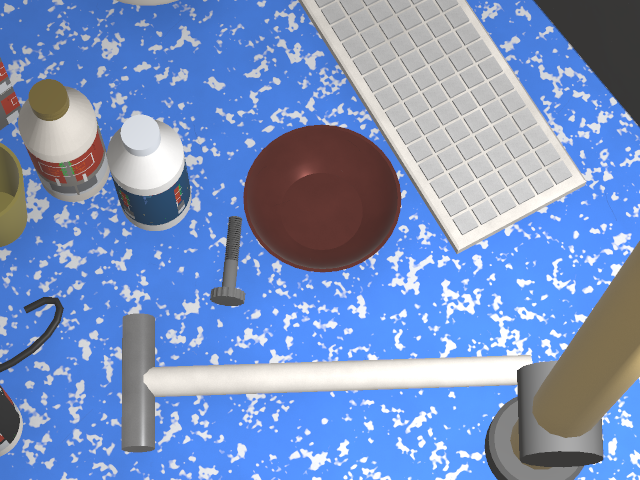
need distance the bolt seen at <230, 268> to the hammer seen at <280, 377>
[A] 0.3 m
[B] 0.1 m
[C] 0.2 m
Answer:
[B]
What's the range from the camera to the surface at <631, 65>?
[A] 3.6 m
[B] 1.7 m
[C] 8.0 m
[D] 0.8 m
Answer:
[B]
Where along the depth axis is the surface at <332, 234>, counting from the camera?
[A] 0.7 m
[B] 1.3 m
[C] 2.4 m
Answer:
[B]
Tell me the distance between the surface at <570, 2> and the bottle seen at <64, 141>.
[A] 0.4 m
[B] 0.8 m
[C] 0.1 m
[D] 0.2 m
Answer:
[B]
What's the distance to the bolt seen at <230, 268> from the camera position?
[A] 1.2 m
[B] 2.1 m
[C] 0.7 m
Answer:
[A]
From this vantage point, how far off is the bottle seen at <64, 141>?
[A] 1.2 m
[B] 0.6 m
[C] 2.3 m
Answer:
[A]
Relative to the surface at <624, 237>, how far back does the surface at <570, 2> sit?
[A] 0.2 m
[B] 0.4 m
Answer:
[B]
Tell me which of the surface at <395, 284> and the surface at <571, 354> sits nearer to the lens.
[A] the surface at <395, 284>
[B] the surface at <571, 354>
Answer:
[B]
